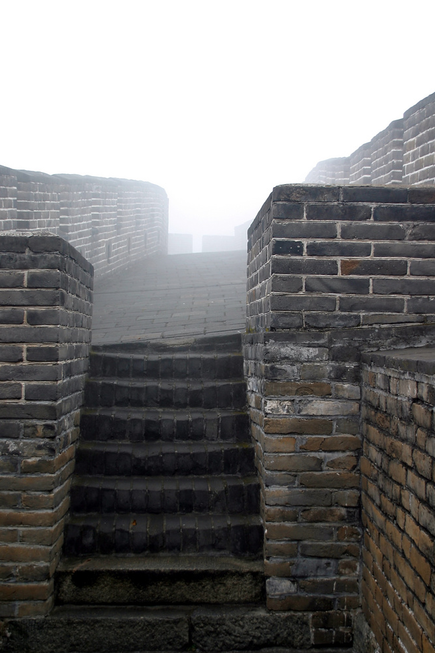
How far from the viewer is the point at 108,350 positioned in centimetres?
411

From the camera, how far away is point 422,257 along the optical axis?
8.97 feet

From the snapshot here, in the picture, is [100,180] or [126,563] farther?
[100,180]

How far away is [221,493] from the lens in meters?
3.14

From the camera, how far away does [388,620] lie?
7.52 ft

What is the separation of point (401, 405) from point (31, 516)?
200 cm

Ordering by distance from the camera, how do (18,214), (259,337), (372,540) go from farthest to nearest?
(18,214)
(259,337)
(372,540)

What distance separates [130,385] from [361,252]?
1.84m

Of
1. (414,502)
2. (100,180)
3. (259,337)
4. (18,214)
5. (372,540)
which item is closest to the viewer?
(414,502)

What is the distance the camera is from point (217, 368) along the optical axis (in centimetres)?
382

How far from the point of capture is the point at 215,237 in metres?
33.3

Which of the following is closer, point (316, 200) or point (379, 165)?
point (316, 200)

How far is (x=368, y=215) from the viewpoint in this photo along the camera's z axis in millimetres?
2743

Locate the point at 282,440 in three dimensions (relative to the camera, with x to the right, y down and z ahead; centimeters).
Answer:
(35, 61, 277)

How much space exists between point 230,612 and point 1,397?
1681 millimetres

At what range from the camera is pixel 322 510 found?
9.06ft

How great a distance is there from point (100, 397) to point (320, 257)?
1840 millimetres

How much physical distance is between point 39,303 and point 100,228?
21.3ft

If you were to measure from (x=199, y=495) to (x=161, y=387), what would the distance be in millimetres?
833

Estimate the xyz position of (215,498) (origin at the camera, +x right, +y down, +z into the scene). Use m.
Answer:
(-0.01, 1.05, 3.14)

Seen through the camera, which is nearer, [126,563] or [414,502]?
[414,502]

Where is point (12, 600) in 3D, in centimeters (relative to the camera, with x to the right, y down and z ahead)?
(-109, 146, 275)

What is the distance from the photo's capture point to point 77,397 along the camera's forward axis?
3.40m
